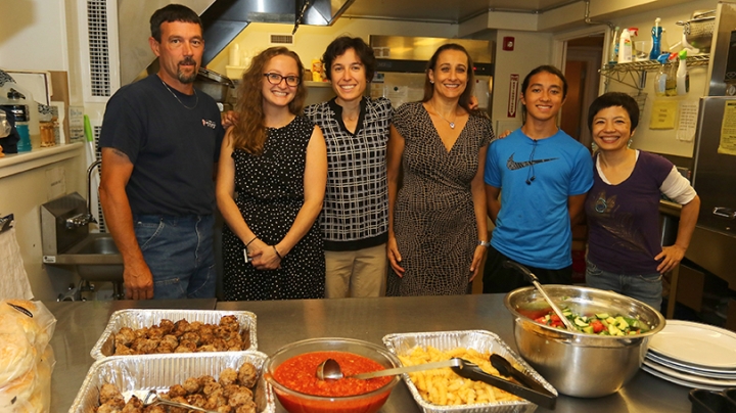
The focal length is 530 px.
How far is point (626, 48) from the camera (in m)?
3.963
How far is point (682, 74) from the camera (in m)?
3.539
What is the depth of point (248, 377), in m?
1.073
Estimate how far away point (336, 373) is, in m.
1.030
